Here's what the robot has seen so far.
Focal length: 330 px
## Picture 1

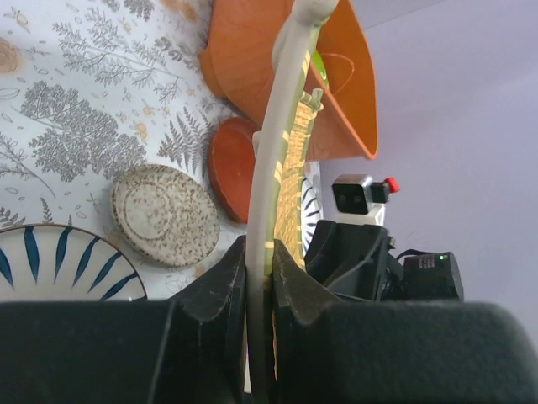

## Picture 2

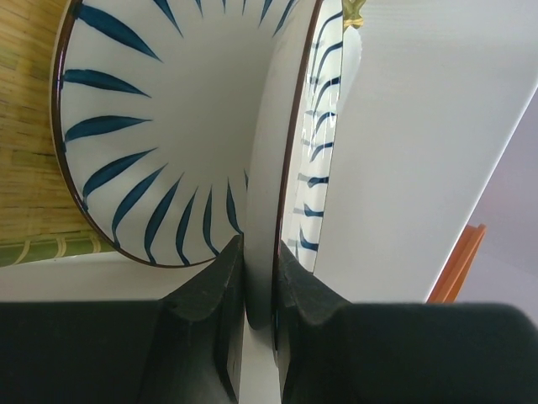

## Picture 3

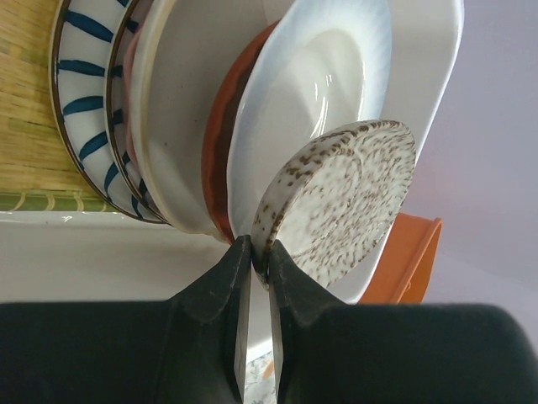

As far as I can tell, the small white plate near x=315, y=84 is 227 millimetres from the camera.
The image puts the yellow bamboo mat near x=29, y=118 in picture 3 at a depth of 166 millimetres.
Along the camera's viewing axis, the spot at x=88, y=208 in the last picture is 214 millimetres out.
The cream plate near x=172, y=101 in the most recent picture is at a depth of 189 millimetres.
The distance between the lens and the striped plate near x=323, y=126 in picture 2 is 218 millimetres.
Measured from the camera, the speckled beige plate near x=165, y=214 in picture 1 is 389 millimetres away.
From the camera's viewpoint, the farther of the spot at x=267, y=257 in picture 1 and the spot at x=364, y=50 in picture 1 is the spot at x=364, y=50 in picture 1.
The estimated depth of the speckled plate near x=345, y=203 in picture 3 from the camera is 186 millimetres.
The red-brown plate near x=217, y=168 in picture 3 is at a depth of 178 millimetres.
